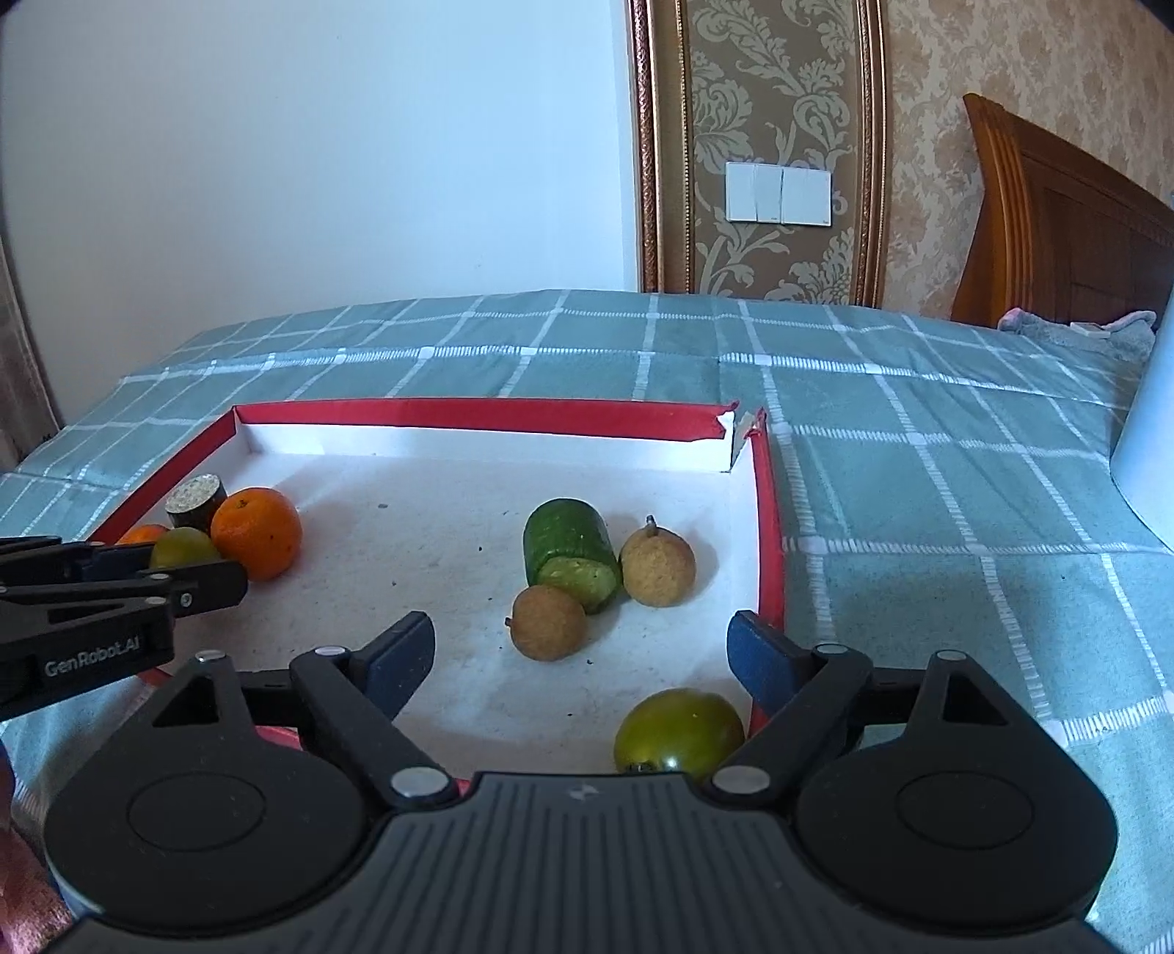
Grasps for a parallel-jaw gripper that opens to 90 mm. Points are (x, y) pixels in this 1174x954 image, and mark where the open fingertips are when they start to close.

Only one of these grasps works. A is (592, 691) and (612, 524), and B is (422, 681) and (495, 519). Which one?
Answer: A

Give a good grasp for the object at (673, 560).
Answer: [[495, 599], [721, 591]]

